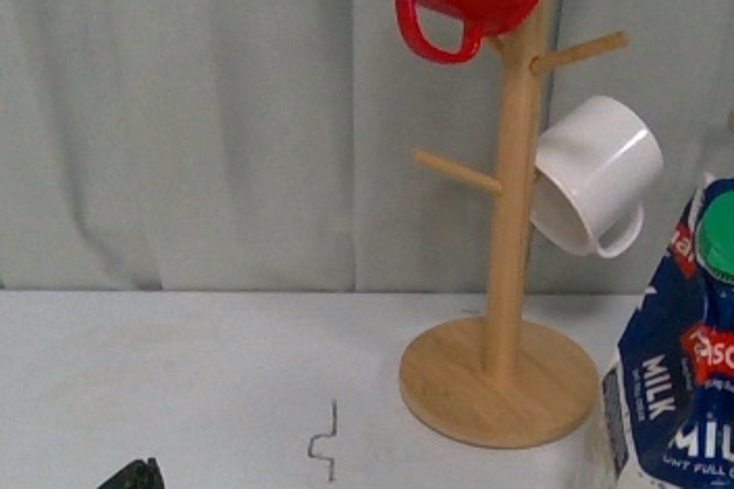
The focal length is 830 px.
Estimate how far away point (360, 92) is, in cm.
51.1
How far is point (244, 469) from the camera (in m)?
0.469
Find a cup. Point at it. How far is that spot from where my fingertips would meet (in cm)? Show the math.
Where the fingertips would meet: at (486, 469), depth: about 10.2 cm
Cup: at (601, 157), depth: about 45.7 cm
Forward = object depth - fingertip depth = 45.7 - 10.2 = 35.5 cm
Right of the fingertips: about 9.5 cm
Down from the fingertips: about -9.7 cm
Straight-line distance = sqrt(forward^2 + right^2 + down^2) = sqrt(35.5^2 + 9.5^2 + (-9.7)^2) = 38.0 cm
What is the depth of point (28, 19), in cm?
48.5
